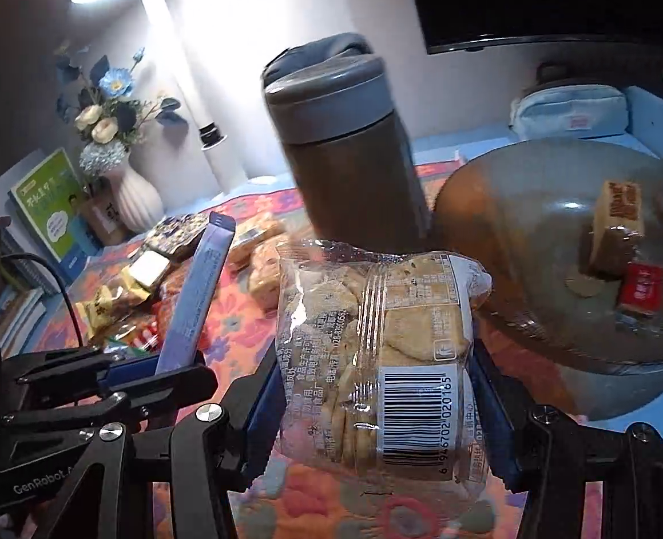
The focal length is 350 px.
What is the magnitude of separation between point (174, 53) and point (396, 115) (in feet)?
1.467

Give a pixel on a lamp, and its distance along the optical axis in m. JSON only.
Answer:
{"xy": [159, 15], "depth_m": 0.376}

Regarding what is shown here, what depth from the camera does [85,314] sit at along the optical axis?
1.133 feet

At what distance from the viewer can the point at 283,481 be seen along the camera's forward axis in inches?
8.22

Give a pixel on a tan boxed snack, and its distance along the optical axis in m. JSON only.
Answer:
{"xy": [614, 227], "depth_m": 0.207}

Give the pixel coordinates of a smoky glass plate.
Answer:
(548, 216)

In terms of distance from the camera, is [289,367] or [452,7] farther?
[452,7]

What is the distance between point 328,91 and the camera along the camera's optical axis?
0.152 m

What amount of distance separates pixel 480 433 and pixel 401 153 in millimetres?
153

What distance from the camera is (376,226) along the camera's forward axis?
7.90 inches

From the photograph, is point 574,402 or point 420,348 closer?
point 420,348

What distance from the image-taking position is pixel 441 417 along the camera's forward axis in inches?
3.38

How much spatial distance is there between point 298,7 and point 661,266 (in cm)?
57.6

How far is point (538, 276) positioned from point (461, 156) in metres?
0.248

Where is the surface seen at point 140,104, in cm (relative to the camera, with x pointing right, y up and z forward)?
(-36.2, 29.4, 52.5)

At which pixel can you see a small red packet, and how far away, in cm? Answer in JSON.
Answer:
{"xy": [643, 290], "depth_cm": 19.6}

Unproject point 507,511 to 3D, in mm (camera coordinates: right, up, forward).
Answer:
(91, -135, 141)

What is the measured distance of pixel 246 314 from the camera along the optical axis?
35.7cm

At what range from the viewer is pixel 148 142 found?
609mm

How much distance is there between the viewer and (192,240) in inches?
17.87

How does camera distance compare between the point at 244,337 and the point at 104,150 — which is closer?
the point at 244,337
